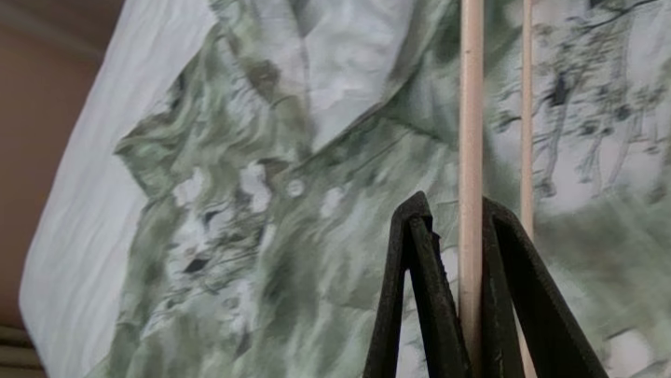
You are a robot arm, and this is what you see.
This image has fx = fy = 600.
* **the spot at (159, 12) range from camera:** 832 millimeters
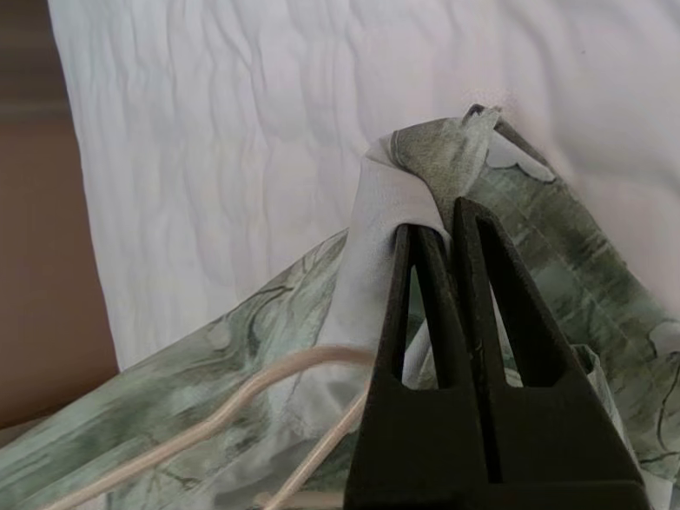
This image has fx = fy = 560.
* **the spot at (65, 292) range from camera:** 1391 millimeters
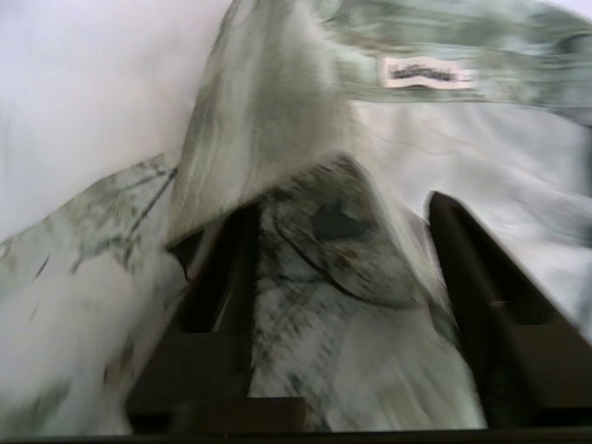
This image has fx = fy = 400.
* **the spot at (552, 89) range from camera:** 229 millimeters
